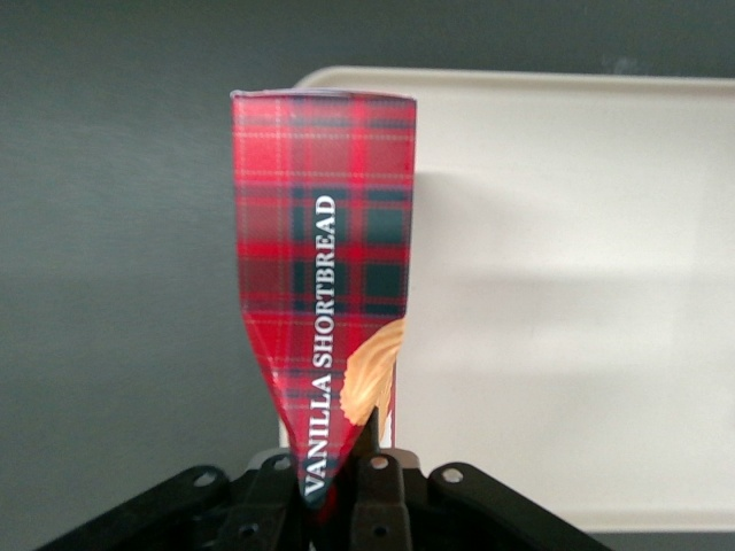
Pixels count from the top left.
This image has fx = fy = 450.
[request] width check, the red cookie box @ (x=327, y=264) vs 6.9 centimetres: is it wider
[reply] No.
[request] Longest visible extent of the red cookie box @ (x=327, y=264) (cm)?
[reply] I'd put the red cookie box @ (x=327, y=264) at 9.4 centimetres.
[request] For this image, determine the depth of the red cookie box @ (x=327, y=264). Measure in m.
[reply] About 0.101 metres from the camera.
